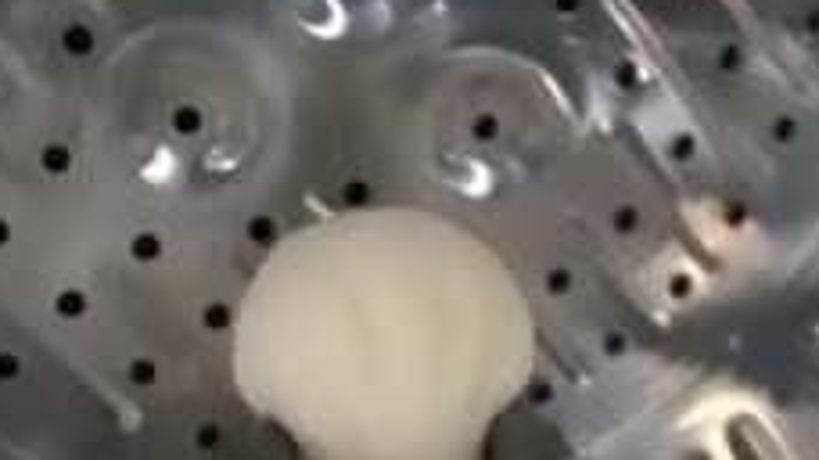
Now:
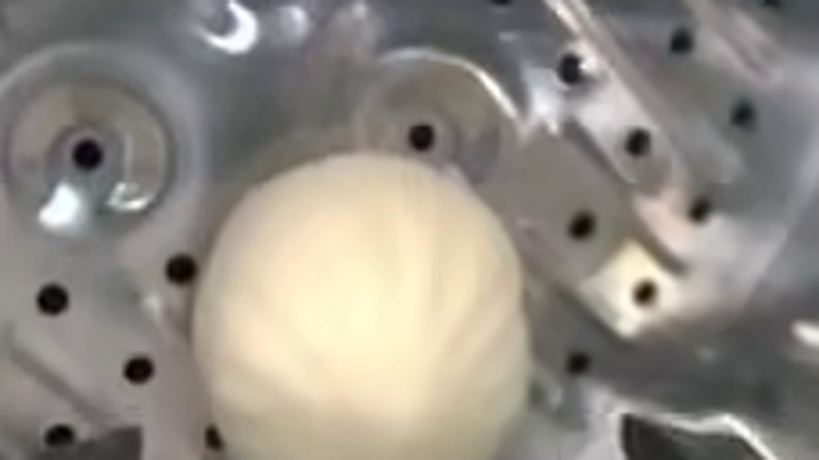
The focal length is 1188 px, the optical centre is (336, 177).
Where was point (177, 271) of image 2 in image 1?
[257, 231]
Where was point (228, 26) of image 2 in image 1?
[321, 15]
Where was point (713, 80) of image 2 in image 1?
[758, 96]
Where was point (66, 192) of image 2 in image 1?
[165, 151]
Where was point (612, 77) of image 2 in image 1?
[664, 85]
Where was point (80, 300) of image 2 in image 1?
[170, 248]
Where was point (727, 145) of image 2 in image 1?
[766, 156]
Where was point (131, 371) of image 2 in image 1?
[210, 317]
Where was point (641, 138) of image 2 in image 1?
[686, 143]
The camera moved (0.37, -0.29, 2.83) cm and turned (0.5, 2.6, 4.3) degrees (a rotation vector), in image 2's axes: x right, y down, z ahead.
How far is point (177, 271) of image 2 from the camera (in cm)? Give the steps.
Same point in image 1: (257, 231)
Lens distortion: small
Corrected for the turn = (257, 231) rotated by (-0.5, -2.6, -4.3) degrees = (207, 249)
Shift in x = 207 − 177 = 30 px
Pixels from centre = 207 − 336 = -129 px
Depth = (focal length × move right − pixels from centre × move ahead) ÷ shift = (1188 × 0.37 − (-129) × 2.83) ÷ 30 = (439.56 − (-365.07)) ÷ 30 = 804.63 ÷ 30 = 26.8 cm
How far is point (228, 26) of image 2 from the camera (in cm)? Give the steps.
Same point in image 1: (321, 15)
Lens distortion: small
Corrected for the turn = (321, 15) rotated by (-0.5, -2.6, -4.3) degrees = (255, 29)
Shift in x = 255 − 228 = 27 px
Pixels from centre = 255 − 336 = -81 px
Depth = (focal length × move right − pixels from centre × move ahead) ÷ shift = (1188 × 0.37 − (-81) × 2.83) ÷ 27 = (439.56 − (-229.23)) ÷ 27 = 668.79 ÷ 27 = 24.8 cm
